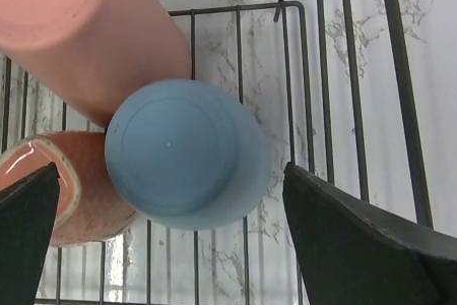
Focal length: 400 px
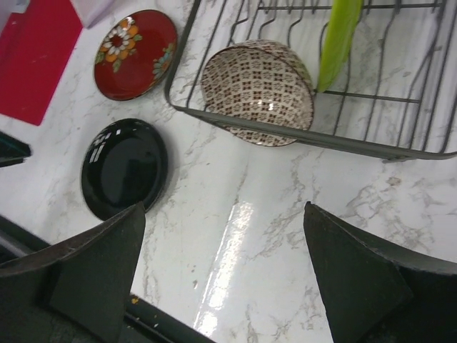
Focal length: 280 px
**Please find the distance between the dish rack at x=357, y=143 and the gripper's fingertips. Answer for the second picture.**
0.122 metres.

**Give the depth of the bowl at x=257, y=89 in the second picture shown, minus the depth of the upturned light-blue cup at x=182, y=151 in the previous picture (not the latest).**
0.171 metres.

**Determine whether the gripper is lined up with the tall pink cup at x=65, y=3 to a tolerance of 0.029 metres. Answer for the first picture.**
Nope.

